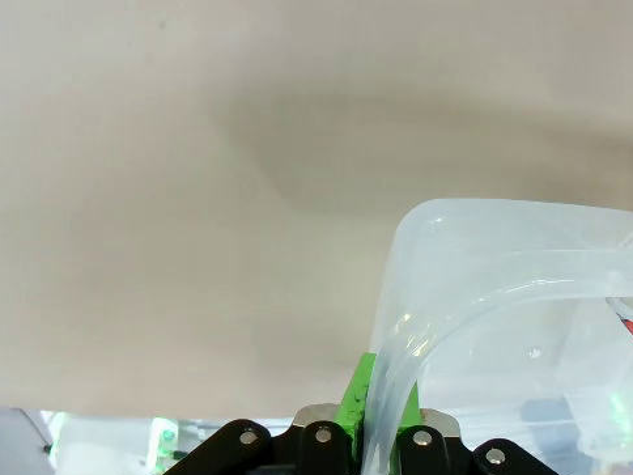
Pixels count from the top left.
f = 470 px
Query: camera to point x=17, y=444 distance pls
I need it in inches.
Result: 63.3 inches
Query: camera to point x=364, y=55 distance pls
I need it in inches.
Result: 11.4 inches
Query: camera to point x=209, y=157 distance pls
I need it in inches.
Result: 12.2 inches
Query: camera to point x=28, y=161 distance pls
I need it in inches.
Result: 11.8 inches
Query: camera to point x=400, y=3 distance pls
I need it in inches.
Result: 10.8 inches
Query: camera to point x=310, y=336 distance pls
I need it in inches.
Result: 15.0 inches
